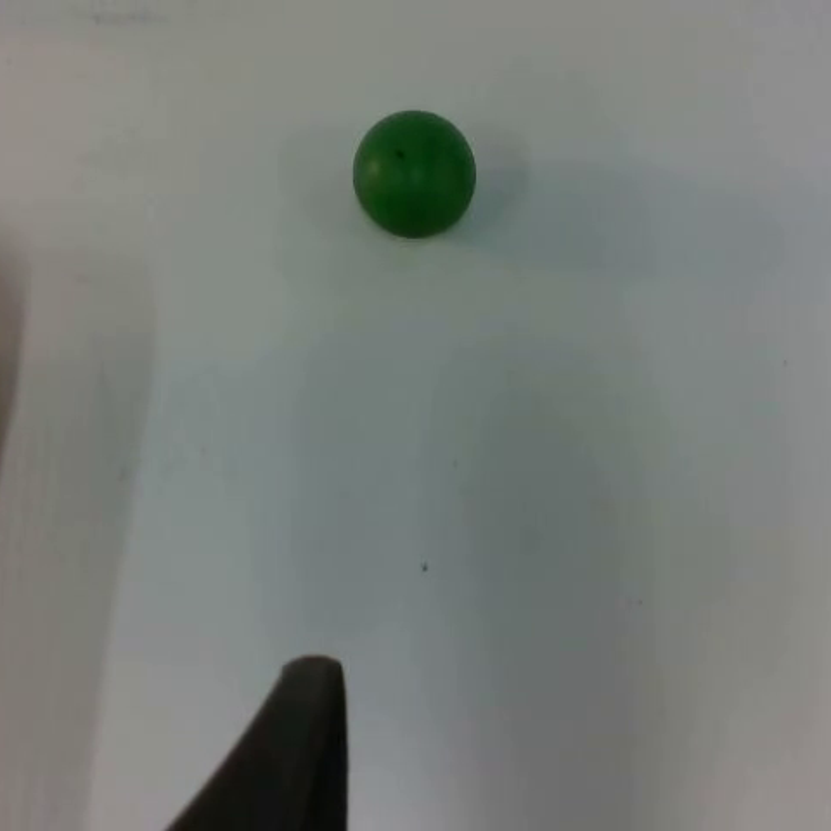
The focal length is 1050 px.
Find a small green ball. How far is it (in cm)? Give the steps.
Location: (414, 172)
Edge pixels: (413, 111), (413, 238)
Apparent size = 238 - 111 = 127 px
Physical size ≈ 4.3 cm
Distance = focal length * physical size / apparent size = 1050 * 4.3 / 127 = 35.6 cm
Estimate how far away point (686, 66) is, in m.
0.413
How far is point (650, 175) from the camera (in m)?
0.401
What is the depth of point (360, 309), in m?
0.390
